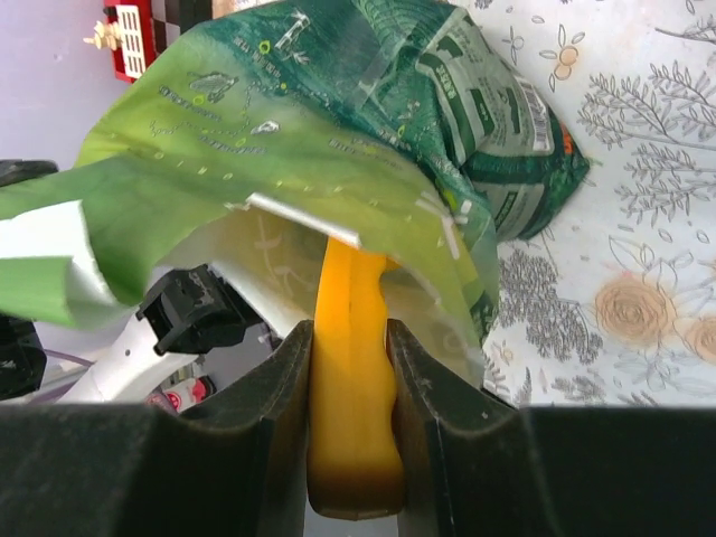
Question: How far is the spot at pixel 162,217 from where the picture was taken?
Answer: 13.2cm

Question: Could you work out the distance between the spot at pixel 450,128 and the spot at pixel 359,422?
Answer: 14.0cm

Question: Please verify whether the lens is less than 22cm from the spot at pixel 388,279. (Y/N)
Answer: Y

